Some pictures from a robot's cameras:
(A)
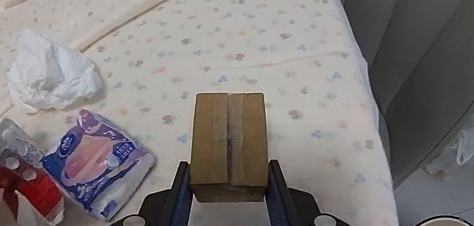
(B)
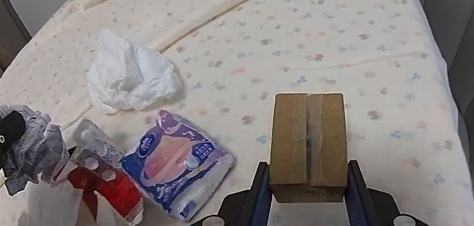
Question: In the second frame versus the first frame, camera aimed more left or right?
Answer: left

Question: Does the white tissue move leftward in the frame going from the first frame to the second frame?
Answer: no

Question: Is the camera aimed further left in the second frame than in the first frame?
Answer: yes

